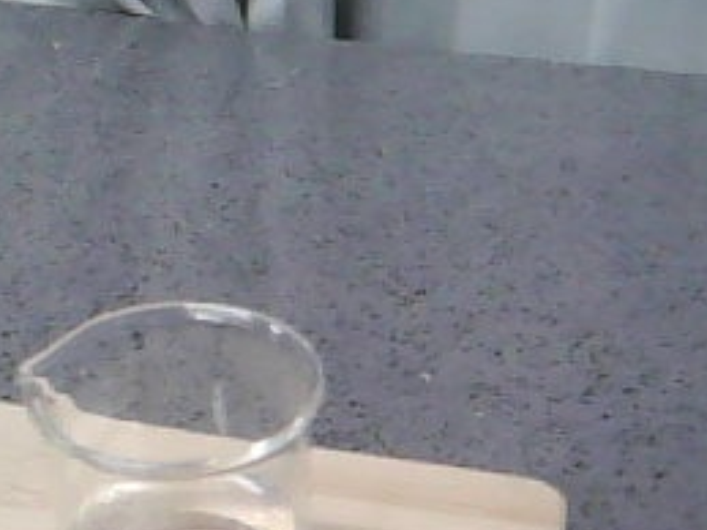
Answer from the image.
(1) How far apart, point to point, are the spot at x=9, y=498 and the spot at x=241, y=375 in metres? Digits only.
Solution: 0.080
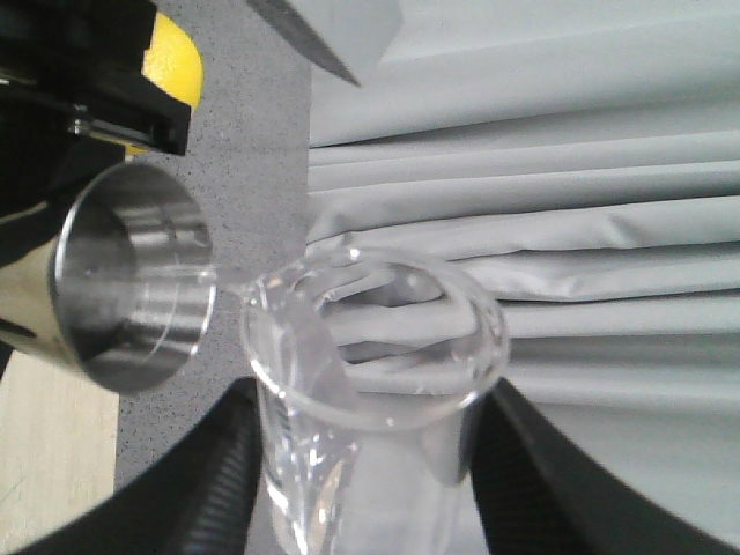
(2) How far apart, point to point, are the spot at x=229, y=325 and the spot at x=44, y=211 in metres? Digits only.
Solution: 0.426
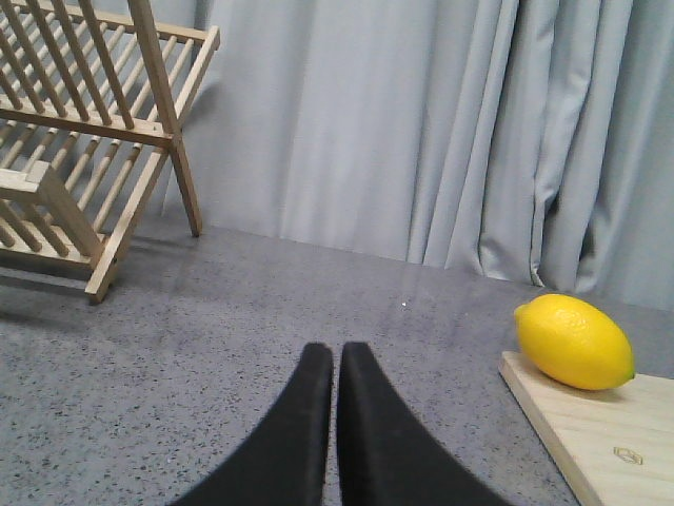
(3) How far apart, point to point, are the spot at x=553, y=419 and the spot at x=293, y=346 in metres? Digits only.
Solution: 0.202
